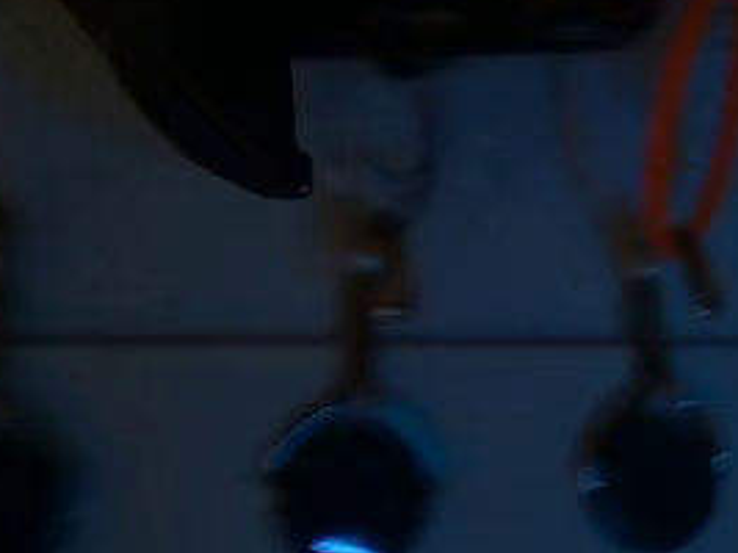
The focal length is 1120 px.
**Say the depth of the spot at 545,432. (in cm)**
roughly 14.3 centimeters

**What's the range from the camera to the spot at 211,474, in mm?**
roughly 129 millimeters

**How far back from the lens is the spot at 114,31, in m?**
roughly 0.075 meters

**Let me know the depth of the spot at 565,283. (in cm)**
roughly 14.3 centimeters

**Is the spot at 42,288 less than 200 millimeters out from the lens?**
yes

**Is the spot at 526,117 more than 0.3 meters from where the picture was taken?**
no

